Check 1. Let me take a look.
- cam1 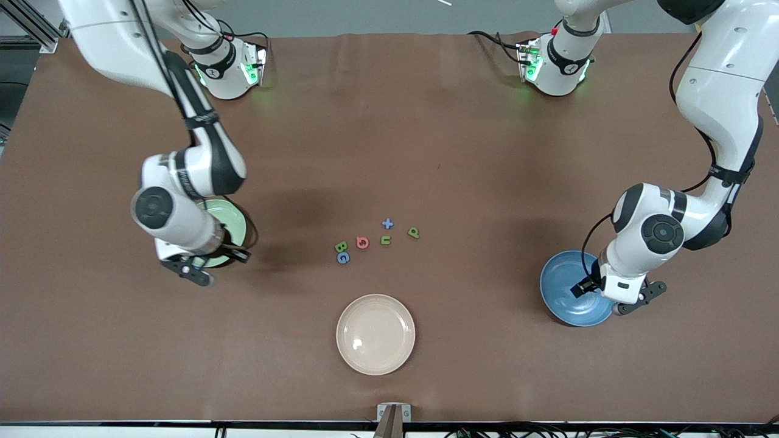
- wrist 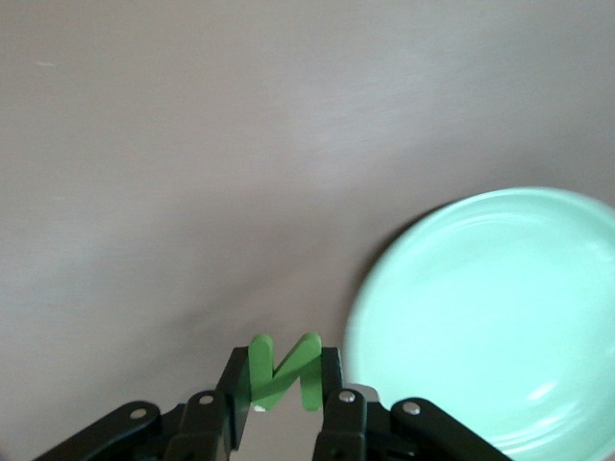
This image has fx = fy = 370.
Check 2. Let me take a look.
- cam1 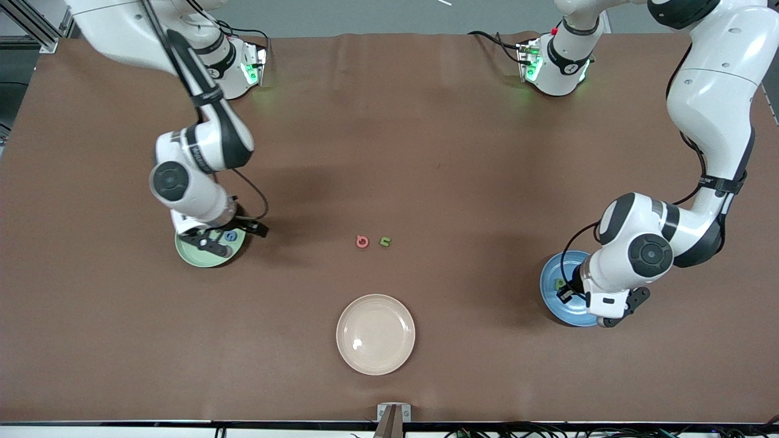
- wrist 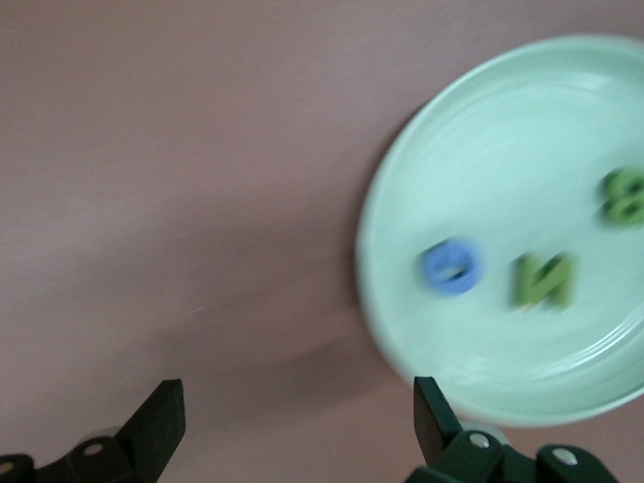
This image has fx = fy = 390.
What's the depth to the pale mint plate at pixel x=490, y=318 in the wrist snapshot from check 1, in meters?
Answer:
around 0.250 m
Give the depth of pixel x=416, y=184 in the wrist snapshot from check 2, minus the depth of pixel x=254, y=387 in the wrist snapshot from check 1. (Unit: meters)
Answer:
0.061 m
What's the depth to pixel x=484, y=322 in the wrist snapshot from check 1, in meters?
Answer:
around 0.250 m
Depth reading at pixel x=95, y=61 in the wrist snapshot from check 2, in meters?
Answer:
around 0.201 m
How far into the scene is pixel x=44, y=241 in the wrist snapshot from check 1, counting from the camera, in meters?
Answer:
around 0.239 m
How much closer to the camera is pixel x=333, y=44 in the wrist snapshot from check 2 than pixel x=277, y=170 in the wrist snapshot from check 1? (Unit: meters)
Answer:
0.034 m
